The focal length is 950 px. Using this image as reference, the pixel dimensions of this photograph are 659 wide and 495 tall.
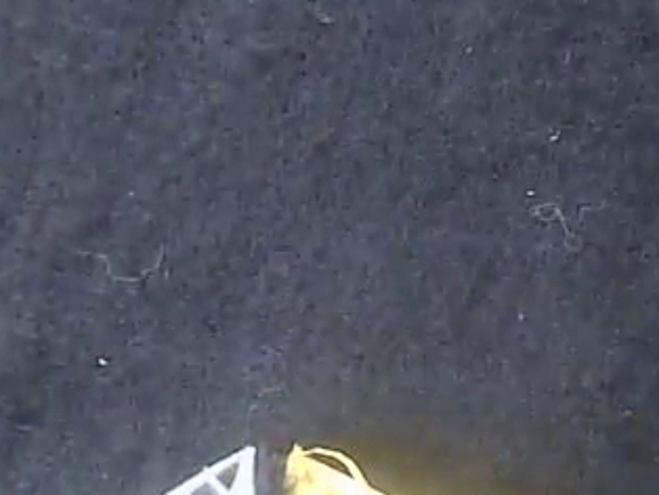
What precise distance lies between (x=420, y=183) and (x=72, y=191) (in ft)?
0.18

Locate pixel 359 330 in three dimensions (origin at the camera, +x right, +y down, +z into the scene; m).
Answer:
(0.005, 0.013, 0.149)

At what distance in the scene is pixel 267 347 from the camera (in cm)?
13.9

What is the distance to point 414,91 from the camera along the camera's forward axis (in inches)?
5.98

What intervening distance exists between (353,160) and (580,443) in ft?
0.19

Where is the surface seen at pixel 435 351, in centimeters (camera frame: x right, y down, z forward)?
(1.7, 1.7, 15.0)

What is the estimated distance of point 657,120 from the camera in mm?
153

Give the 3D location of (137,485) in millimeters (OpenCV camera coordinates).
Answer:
(-27, 34, 134)

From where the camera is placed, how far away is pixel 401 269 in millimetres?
152

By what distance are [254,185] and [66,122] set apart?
0.099ft

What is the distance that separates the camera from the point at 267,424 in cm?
13.5

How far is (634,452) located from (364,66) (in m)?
0.07

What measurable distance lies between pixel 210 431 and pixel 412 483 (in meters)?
0.03

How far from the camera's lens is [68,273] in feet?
0.50

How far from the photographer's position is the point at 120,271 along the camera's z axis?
5.98 inches

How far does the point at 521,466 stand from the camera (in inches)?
5.71

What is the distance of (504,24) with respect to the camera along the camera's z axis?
0.15 metres

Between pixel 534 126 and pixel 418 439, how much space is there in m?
0.05
